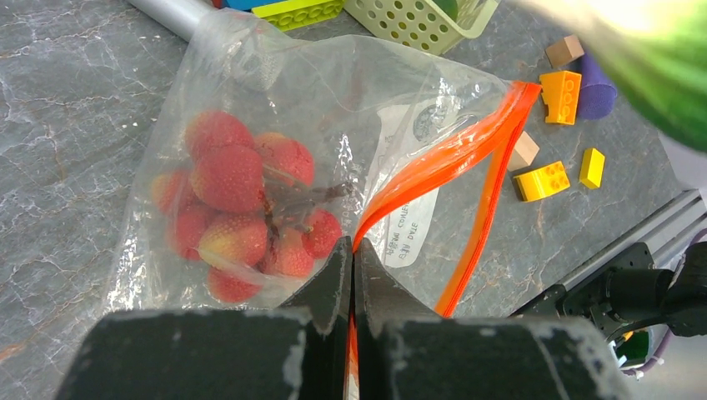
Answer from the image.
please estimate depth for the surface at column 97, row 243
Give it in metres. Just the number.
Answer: 0.251
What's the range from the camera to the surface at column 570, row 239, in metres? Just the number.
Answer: 0.449
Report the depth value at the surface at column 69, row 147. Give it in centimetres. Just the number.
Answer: 25.4
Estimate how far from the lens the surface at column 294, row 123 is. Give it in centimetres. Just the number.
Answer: 31.4
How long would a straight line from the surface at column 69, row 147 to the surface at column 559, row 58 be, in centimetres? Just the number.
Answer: 55.1
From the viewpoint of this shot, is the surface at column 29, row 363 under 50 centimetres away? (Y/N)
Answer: Y.
